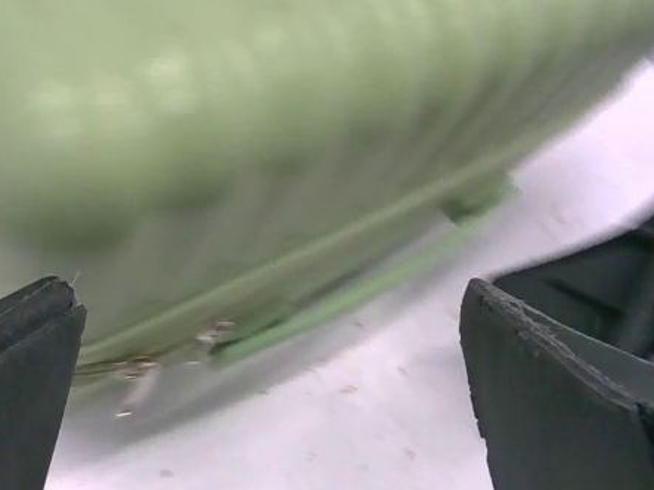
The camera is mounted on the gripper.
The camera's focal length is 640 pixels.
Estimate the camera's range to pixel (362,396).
Around 411 mm.
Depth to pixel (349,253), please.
Pixel (349,253) sits about 294 mm away.
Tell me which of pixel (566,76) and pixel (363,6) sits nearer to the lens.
pixel (363,6)
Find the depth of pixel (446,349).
That's 452 mm.
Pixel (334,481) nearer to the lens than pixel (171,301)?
no
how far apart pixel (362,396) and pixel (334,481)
Just about 56 mm.
